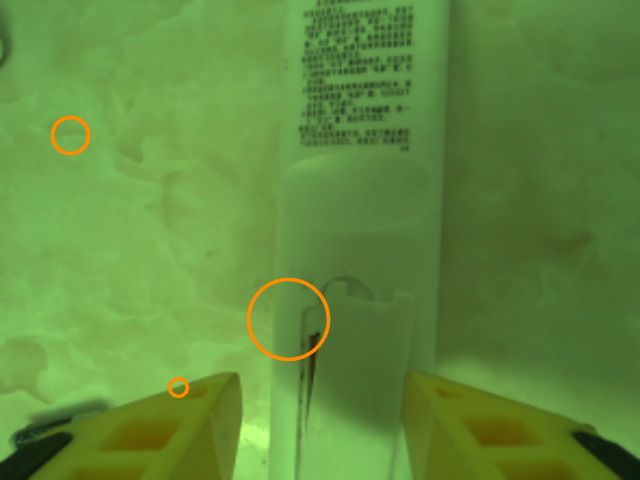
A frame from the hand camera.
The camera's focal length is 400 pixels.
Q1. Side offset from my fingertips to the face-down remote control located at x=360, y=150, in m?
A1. right 0.011

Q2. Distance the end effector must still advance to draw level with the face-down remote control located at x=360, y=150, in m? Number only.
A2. 0.040

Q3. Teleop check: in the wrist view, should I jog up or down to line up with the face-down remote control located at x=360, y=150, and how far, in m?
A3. up 0.049

